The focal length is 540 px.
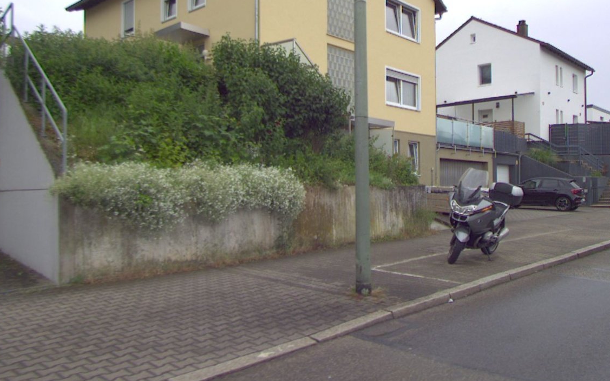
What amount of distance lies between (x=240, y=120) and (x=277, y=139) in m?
0.84

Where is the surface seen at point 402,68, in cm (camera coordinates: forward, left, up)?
(2129, -393, 470)

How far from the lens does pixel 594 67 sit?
124 feet

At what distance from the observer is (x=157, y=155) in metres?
9.03

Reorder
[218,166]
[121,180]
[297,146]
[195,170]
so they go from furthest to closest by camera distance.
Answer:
1. [297,146]
2. [218,166]
3. [195,170]
4. [121,180]

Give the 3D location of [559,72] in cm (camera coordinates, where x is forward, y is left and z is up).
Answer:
(3442, -1668, 746)

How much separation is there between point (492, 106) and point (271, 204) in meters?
28.3

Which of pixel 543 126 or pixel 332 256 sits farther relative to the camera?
pixel 543 126

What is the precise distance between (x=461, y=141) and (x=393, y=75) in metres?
6.02

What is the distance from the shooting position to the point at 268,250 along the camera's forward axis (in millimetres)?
9507

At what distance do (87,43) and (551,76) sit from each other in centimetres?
3071

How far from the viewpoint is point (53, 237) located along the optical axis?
288 inches

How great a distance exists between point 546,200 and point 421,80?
25.2 feet

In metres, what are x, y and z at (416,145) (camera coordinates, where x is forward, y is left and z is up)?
(22.49, -4.73, 1.81)

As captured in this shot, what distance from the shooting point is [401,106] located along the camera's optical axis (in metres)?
21.3

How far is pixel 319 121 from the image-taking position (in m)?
12.1

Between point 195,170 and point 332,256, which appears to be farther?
point 332,256

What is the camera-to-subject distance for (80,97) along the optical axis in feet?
30.9

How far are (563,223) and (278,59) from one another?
10.5 meters

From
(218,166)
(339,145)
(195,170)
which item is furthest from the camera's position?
(339,145)

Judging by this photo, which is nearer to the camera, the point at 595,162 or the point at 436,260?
the point at 436,260

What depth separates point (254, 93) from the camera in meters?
10.8

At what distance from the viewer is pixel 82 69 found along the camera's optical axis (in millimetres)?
9303
